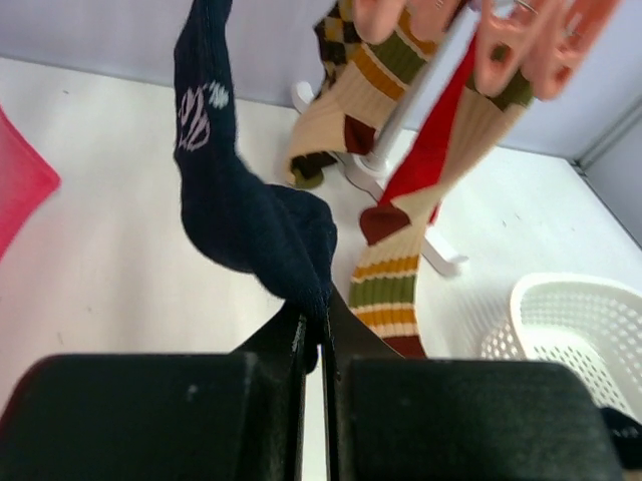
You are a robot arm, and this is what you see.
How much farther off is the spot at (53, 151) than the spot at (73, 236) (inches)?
2.1
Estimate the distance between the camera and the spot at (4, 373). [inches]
10.6
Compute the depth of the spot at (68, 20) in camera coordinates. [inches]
18.5
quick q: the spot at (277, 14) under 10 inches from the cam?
no
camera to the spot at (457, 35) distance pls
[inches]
23.0
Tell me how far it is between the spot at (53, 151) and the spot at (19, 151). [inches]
3.7
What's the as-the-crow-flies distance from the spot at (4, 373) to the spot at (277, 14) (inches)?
19.0
